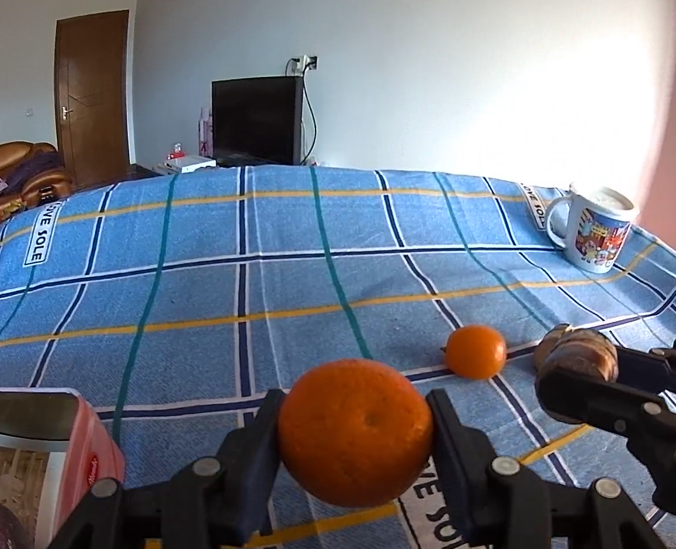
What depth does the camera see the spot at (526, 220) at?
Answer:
The spot at (526, 220) sits about 42.7 centimeters away.
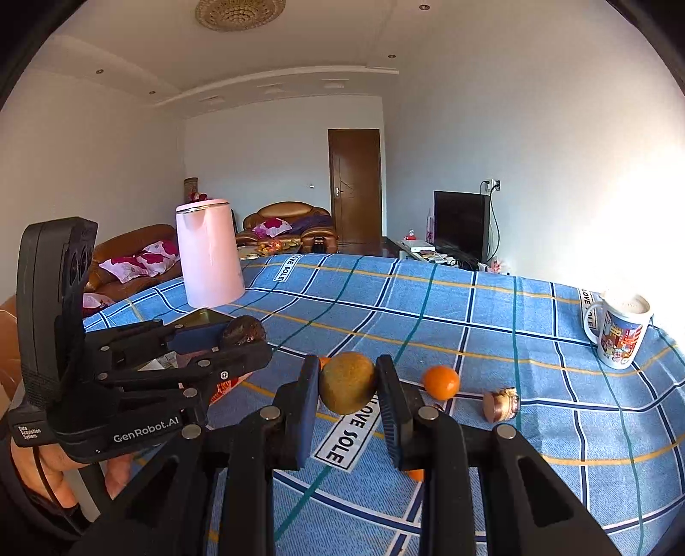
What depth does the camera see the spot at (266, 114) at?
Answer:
The spot at (266, 114) sits about 355.2 centimeters away.
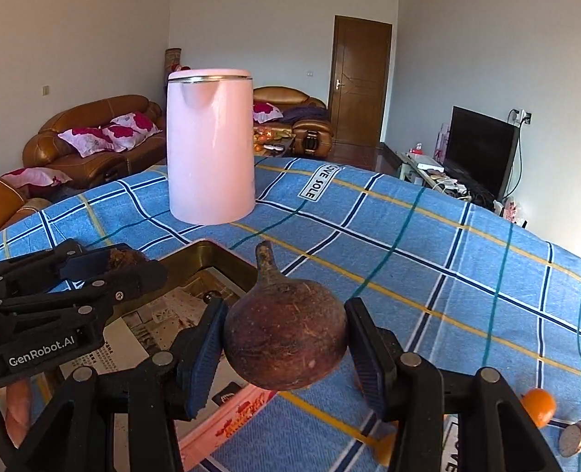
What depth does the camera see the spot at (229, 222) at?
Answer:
The spot at (229, 222) sits about 40.4 centimeters away.
